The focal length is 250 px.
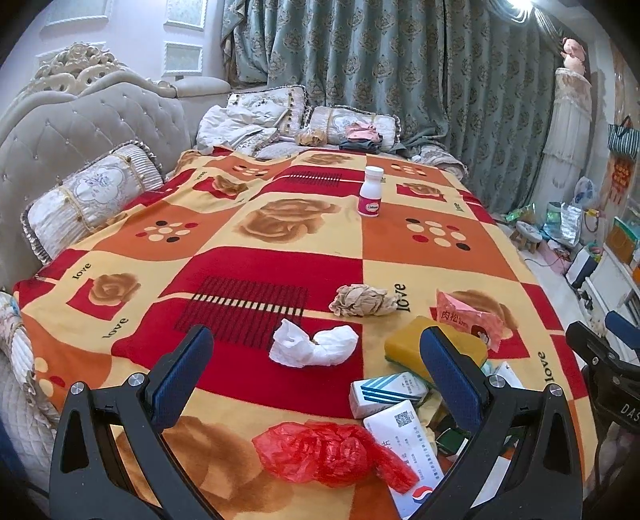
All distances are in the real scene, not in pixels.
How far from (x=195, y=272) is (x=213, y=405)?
216mm

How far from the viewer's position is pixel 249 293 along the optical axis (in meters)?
0.322

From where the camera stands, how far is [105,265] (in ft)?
1.298

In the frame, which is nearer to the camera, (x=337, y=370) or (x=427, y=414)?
(x=427, y=414)

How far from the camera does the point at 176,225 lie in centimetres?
56.5

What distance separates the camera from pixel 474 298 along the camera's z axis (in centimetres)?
33.2

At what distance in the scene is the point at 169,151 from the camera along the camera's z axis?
41.79 inches

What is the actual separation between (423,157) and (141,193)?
5.021 ft

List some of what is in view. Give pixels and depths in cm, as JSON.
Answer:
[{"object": "bed", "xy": [440, 248], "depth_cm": 43.6}]

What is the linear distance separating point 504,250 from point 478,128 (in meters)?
1.787

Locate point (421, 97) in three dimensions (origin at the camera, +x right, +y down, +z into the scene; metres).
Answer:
(0.777, -1.232, 1.427)

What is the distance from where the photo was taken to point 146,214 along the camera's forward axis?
574 millimetres

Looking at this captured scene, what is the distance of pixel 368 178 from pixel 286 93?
63.17 inches

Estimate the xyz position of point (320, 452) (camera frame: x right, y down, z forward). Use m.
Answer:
(0.002, 0.139, 0.141)

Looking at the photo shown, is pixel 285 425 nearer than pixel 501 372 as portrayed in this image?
Yes

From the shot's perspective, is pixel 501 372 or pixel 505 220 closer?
pixel 501 372

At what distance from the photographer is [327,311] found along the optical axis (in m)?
0.307

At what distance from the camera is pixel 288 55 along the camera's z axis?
143.6 centimetres
